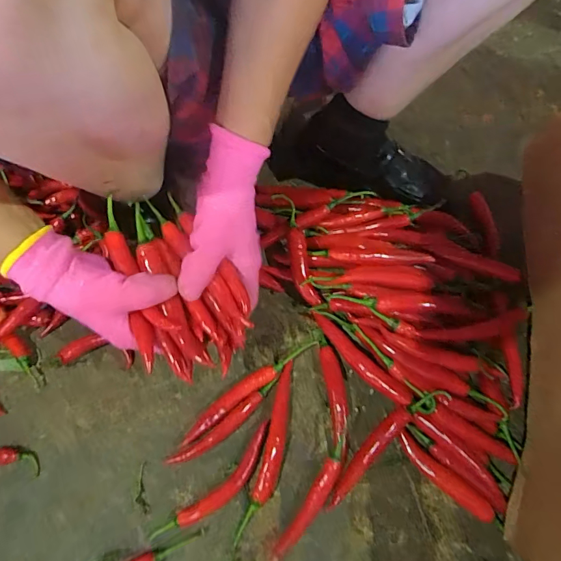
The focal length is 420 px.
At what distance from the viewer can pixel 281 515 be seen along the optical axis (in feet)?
1.410

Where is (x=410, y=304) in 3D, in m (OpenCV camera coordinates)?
(0.151, 0.028, 0.481)

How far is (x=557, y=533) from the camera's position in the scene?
342 mm

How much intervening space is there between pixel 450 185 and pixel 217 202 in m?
0.393

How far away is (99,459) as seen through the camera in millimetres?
449

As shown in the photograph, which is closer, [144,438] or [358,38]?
[358,38]

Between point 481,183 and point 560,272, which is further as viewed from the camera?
point 481,183

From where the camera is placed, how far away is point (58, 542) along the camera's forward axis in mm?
416

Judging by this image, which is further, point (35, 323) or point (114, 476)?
point (35, 323)

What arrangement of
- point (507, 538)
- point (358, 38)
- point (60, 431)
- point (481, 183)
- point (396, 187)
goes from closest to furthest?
point (358, 38), point (507, 538), point (60, 431), point (396, 187), point (481, 183)

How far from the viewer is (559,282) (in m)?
0.433

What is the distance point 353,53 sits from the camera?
0.379 meters

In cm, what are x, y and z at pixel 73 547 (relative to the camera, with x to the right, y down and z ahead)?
(-20.6, 26.5, 41.4)

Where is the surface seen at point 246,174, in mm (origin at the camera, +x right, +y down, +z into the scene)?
(-29, -92, 361)

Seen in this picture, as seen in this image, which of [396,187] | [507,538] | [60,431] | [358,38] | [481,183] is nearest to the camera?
[358,38]

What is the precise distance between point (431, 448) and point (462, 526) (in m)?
0.080

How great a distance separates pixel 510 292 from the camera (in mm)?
502

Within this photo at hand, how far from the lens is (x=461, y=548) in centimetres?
41.7

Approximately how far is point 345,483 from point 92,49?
419 mm

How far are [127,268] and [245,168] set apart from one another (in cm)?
14.3

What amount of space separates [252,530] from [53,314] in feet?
1.099

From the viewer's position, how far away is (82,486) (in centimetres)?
43.7

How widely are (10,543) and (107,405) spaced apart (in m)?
0.152
